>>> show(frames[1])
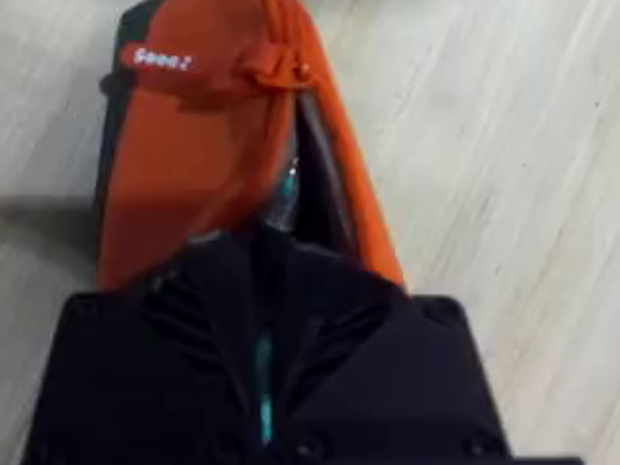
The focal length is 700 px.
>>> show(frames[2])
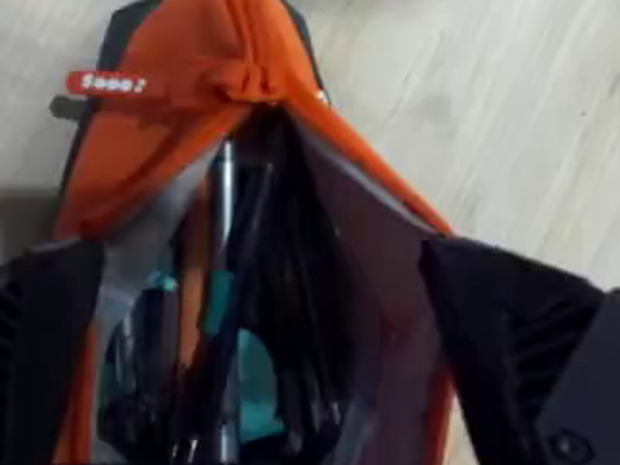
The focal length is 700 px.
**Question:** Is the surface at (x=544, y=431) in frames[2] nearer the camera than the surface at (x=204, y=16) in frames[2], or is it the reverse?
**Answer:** surface at (x=544, y=431) in frames[2]

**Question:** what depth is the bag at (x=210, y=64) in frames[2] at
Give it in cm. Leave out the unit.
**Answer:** 21

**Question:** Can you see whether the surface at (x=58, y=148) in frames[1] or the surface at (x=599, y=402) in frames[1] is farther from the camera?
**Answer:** surface at (x=599, y=402) in frames[1]

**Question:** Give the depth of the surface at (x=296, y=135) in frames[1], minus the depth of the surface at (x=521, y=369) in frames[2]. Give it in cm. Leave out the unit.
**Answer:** 6

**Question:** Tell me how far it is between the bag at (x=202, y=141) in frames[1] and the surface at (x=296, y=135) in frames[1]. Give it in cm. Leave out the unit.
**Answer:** 3

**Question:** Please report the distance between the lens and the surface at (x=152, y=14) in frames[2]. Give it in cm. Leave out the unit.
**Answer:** 24

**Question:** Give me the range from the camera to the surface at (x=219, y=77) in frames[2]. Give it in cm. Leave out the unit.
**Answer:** 20

